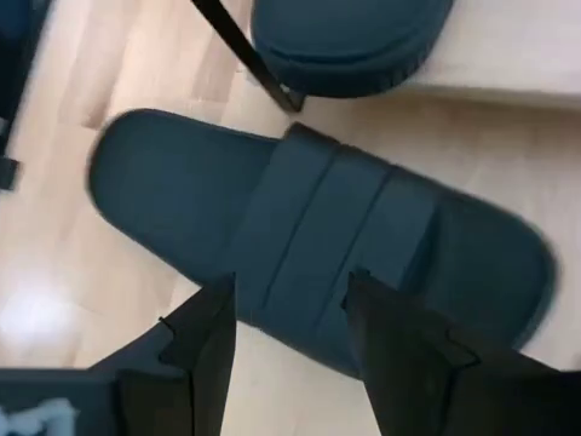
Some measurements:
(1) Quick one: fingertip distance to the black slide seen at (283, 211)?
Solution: 3.0 inches.
